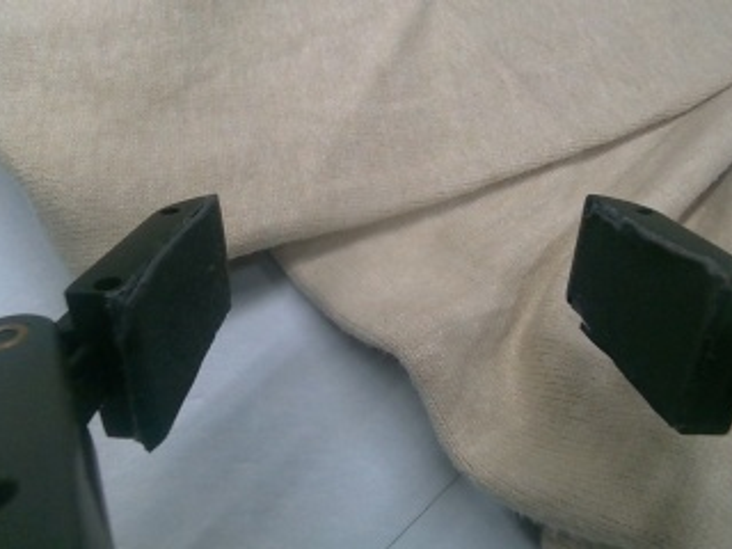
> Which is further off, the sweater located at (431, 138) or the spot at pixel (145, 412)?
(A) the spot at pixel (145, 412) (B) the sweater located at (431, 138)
(B)
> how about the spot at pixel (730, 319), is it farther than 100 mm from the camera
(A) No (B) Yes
(A)
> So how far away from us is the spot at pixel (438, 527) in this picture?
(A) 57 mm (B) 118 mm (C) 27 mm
(B)
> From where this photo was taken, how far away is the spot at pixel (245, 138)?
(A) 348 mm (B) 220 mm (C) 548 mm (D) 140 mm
(D)
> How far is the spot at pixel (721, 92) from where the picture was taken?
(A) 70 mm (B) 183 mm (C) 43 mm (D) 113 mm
(B)
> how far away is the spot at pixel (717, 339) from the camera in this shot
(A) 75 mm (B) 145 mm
(A)
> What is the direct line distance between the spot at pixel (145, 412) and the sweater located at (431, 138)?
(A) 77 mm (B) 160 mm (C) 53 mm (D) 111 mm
(D)
